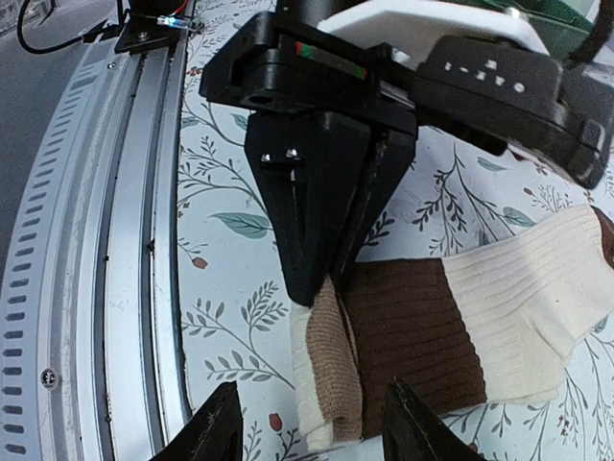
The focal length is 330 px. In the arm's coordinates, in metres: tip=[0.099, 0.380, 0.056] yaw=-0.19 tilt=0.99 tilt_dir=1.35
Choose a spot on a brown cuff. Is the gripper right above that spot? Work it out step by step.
Brown cuff: at (410, 333)
Going straight down, the gripper lands at: (311, 397)
Offset right in the image ≈ 0.047 m
Offset up in the image ≈ 0.028 m
Image right, in the arm's axes = (cos(yaw), sin(yaw)) = (cos(-0.19), sin(-0.19)) = (0.982, -0.189)
Image up, in the arm's axes = (-sin(yaw), cos(yaw)) = (0.189, 0.982)
Move = offset right * image right + offset up * image up = 0.047 * (0.982, -0.189) + 0.028 * (0.189, 0.982) = (0.051, 0.019) m
New position = tip + move = (0.099, 0.380) + (0.051, 0.019) = (0.150, 0.399) m
Distance to move = sqrt(0.051^2 + 0.019^2) = 0.054 m
Lined up (within 0.02 m)? 0.054 >= 0.02, so no
